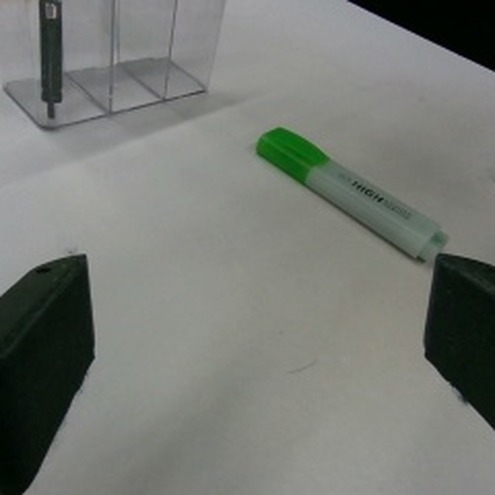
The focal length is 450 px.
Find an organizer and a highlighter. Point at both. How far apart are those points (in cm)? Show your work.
Organizer: pixel (102, 56), depth ≈ 24.6 cm
Highlighter: pixel (399, 223), depth ≈ 23.9 cm
Difference in the image plane ≈ 18.5 cm
Depth difference = 24.6 - 23.9 = 0.7 cm
Total distance = √(difference in the image plane² + depth difference²) = √(18.5² + 0.7²) = 18.5 cm
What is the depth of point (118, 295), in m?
0.19
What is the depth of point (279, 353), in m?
0.18
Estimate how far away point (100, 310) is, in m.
0.18
